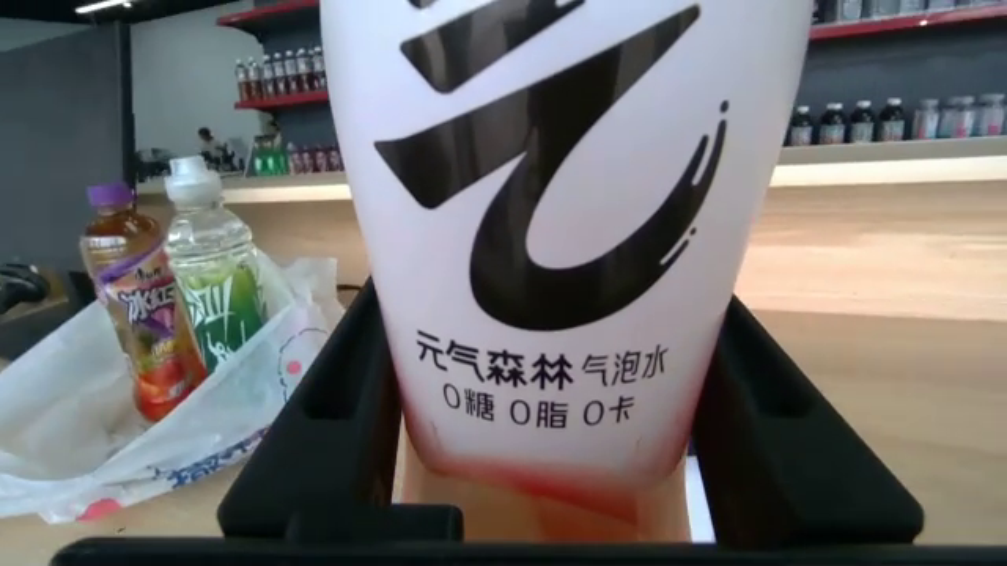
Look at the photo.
Judging by the image, which way, down or up, should the bag at 131,453 go to reach the bottle?

Up.

hey, quick one: which side does the bottle need to scoot toward to be centred horizontally in the picture?

Right.

